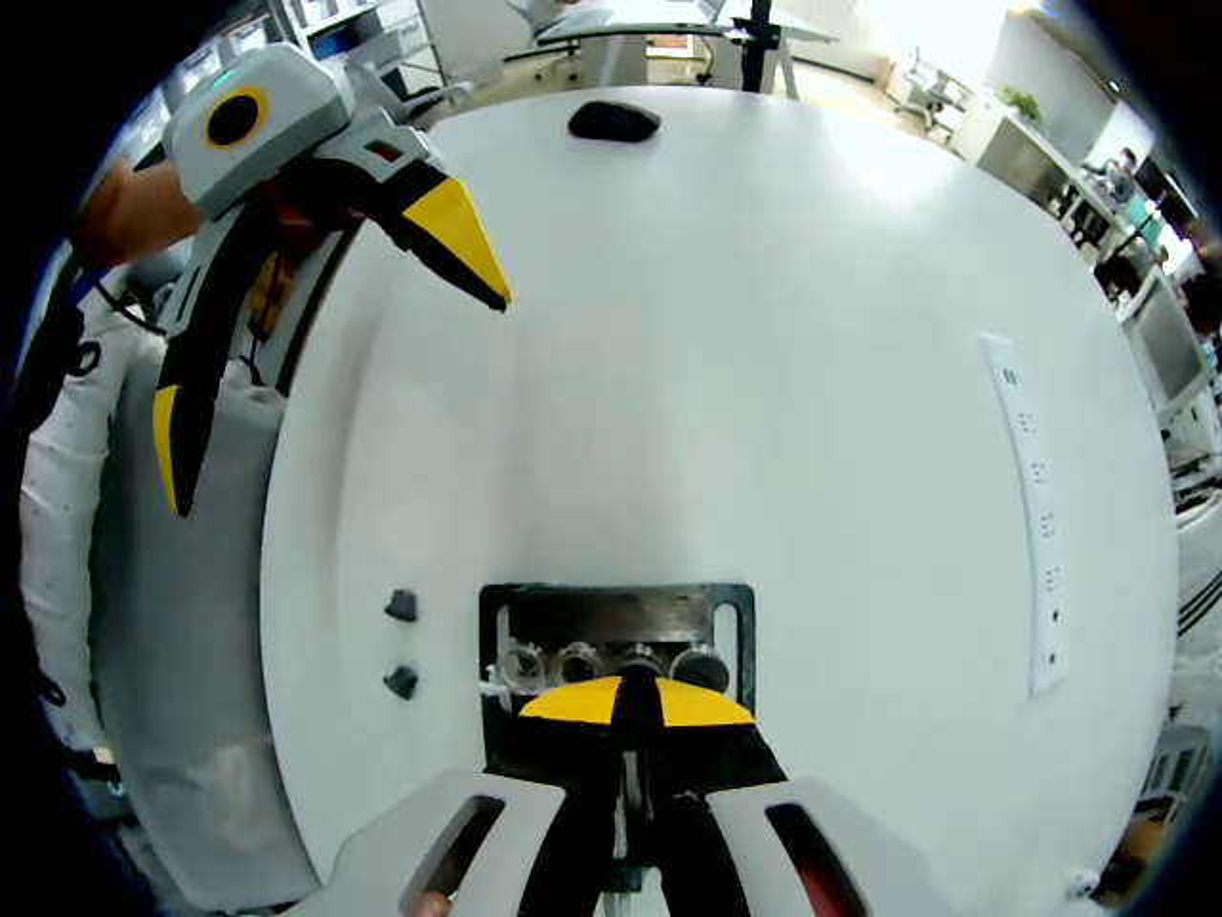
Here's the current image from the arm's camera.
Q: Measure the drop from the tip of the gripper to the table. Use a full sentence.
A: The fingertips are 6.6 cm off the table.
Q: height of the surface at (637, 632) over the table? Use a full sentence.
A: Measured up from the table, the surface at (637, 632) is at 4.5 cm.
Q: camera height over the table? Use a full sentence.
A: The camera is 20.3 cm above the table.
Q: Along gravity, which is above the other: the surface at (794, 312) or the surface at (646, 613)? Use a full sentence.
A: The one that's higher is the surface at (646, 613).
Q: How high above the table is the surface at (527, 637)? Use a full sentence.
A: The surface at (527, 637) is 4.5 cm above the table.
